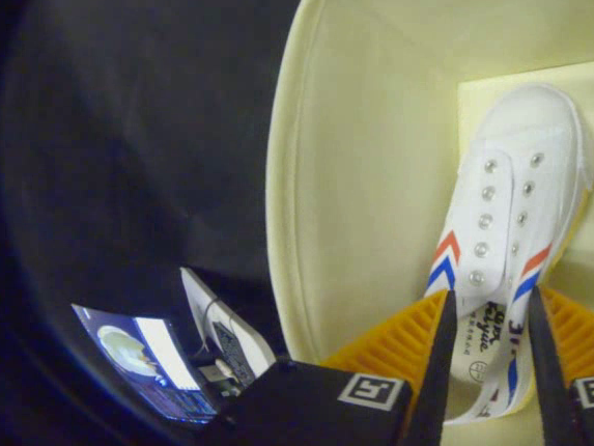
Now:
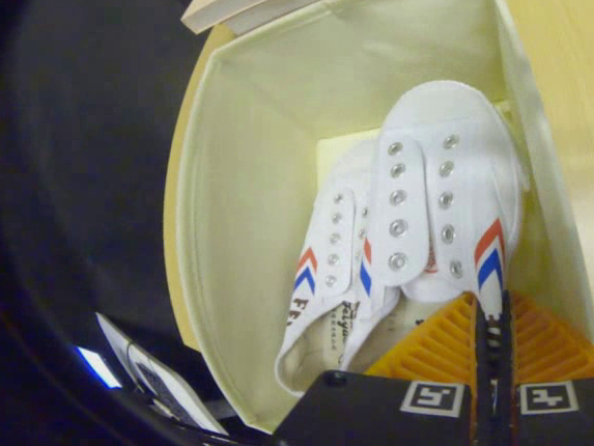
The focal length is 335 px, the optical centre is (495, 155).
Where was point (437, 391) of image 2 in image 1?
on the gripper
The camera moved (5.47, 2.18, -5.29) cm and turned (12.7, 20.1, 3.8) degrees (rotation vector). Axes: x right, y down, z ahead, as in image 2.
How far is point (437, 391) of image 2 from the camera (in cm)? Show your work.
Same point in image 1: it moves with the camera, so can't triangulate
Estimated depth ~ 6.3 cm
